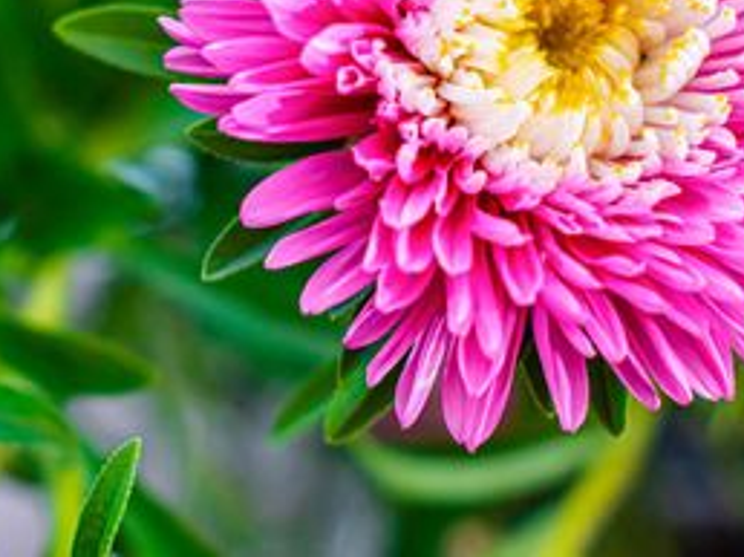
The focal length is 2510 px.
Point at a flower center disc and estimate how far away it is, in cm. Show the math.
Position in the image: (575, 38)
Endpoints: (431, 7), (725, 99)
Apparent size = sqrt((725 - 431)^2 + (99 - 7)^2) = 308 px
Real size: about 2.8 cm
Depth = focal length * real size / apparent size = 2510 * 2.8 / 308 = 22.8 cm
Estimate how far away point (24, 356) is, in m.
0.27
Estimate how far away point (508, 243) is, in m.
0.21
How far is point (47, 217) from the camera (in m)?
0.30
